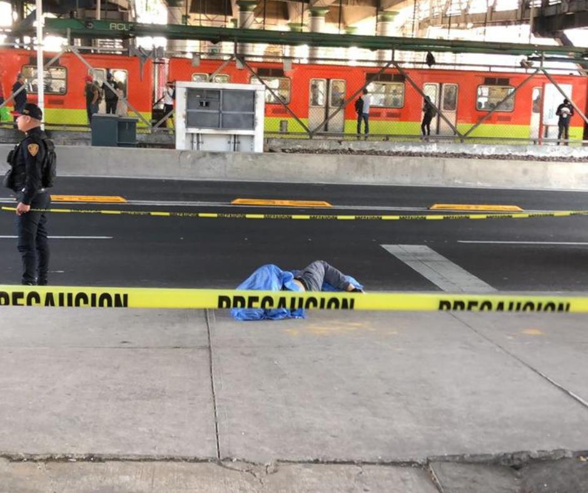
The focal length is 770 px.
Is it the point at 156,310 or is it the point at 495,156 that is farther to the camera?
the point at 495,156

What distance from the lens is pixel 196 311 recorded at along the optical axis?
23.6ft

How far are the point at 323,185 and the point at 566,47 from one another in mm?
11022

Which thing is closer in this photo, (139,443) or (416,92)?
(139,443)

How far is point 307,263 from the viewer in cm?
995

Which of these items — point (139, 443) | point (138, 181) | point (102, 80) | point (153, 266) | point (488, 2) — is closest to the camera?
point (139, 443)

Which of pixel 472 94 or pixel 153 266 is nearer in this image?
pixel 153 266

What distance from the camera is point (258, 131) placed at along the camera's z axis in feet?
65.7

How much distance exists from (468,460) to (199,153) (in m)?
15.8

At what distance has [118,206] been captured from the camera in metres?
14.5

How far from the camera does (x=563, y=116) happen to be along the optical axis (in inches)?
1081

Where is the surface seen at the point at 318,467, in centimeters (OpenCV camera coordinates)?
(13, 119, 413)

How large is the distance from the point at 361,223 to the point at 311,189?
5061 mm

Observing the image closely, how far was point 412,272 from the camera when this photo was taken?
9648 mm

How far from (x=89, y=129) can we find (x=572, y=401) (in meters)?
22.7

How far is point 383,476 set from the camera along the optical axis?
4.08 metres

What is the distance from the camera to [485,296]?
16.1 ft

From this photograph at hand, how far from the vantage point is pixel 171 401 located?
4934mm

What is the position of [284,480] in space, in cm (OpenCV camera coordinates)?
(-5, 121, 397)

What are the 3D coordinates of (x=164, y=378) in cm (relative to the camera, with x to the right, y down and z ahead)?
(-90, 92, 534)

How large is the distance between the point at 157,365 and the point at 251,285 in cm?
150

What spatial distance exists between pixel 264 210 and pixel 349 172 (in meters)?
5.82

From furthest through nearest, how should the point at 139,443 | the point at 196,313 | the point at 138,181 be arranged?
the point at 138,181 → the point at 196,313 → the point at 139,443
